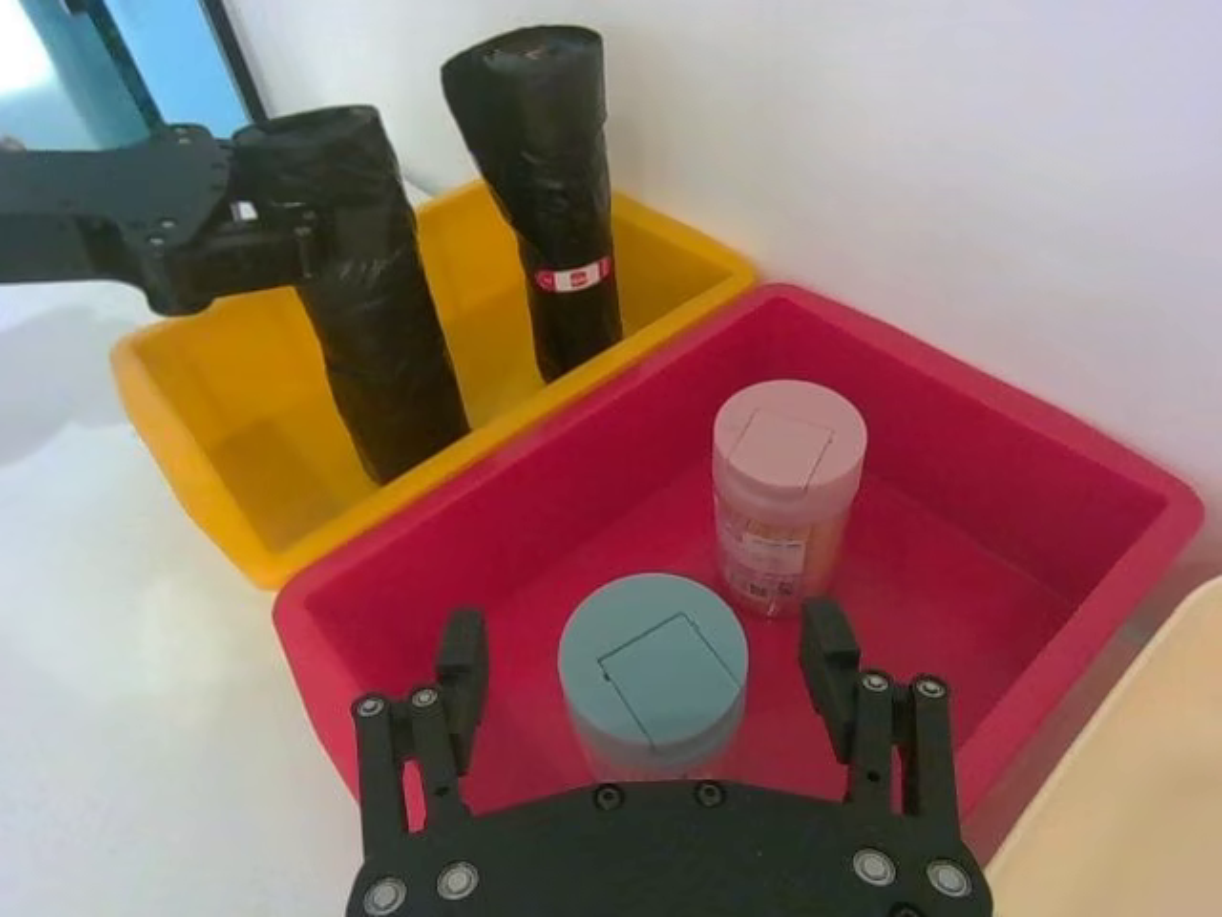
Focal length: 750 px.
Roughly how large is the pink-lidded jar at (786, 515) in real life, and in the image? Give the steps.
Physical span: about 8.7 cm
Endpoints: (781, 614), (793, 382)
Span in the image = sqrt((793 - 781)^2 + (614 - 382)^2) = 232 px
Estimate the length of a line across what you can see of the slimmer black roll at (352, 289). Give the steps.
Physical span: about 4.4 cm
Endpoints: (306, 309), (419, 262)
Span in the image = sqrt((419 - 306)^2 + (309 - 262)^2) = 122 px
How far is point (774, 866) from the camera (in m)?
0.097
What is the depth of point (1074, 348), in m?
0.251
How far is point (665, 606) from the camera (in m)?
0.201
